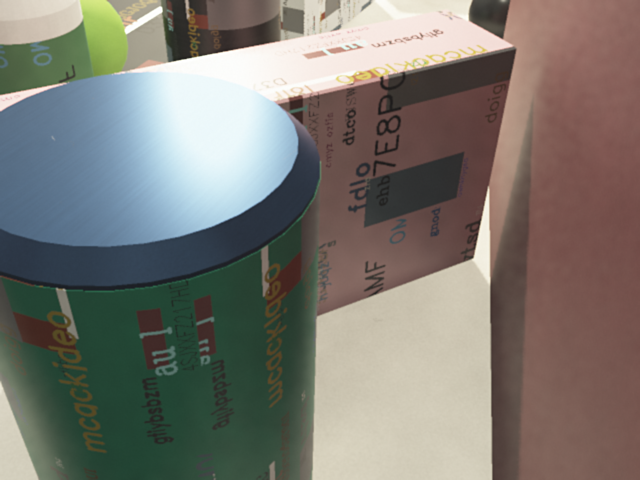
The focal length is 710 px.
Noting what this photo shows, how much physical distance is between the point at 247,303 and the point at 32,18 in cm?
23.9

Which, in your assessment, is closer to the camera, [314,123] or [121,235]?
[121,235]

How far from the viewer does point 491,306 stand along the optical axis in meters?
0.266

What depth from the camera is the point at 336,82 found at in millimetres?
211

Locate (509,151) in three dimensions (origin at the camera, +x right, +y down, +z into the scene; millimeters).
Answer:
(73, -34, 273)

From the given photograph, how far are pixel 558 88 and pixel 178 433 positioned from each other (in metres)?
0.130

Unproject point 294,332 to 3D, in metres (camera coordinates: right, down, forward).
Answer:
(-0.005, 0.017, 0.130)

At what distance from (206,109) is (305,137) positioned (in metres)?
0.020

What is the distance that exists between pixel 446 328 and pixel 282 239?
0.160m

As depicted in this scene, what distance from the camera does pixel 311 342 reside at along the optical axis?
0.143 metres

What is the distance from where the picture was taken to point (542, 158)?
0.196 meters

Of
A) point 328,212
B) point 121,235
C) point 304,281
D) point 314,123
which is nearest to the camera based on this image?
point 121,235

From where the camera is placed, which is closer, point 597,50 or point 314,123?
point 597,50

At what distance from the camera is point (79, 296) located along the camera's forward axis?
10.2 centimetres

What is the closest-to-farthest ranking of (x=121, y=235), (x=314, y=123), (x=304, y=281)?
(x=121, y=235)
(x=304, y=281)
(x=314, y=123)

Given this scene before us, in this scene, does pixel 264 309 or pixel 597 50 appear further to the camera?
pixel 597 50

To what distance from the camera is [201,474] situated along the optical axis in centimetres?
13.3

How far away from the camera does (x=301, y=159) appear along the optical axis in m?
0.122

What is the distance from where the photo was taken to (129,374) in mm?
112

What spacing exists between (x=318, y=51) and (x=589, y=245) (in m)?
0.125

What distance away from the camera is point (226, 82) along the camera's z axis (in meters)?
0.143

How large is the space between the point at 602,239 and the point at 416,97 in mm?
113

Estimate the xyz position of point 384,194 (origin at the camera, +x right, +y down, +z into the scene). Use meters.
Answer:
(0.022, -0.016, 0.244)
